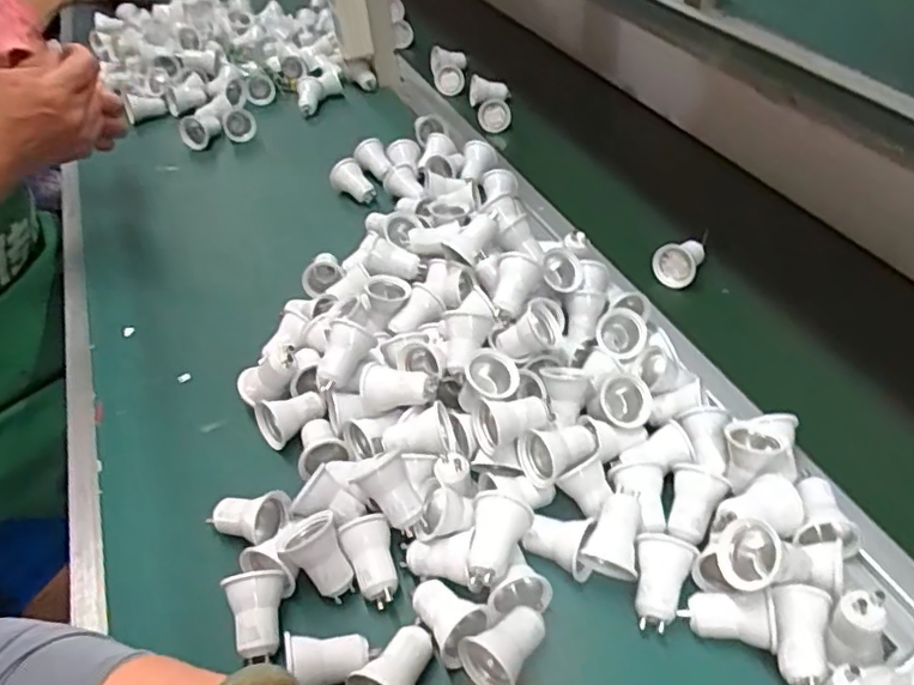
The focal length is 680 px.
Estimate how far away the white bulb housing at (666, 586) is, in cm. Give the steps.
Endpoints: (669, 534), (662, 634)
Real size ≈ 5.3 cm
Size in the image = √((669 − 662)² + (634 − 534)²) = 100 px
Depth = focal length × real size / size in the image = 680 × 5.3 / 100 = 36.0 cm
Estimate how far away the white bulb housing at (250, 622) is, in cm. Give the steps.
Endpoints: (253, 570), (253, 663)
Real size ≈ 4.8 cm
Size in the image = 663 − 570 = 93 px
Depth = focal length × real size / size in the image = 680 × 4.8 / 93 = 35.1 cm
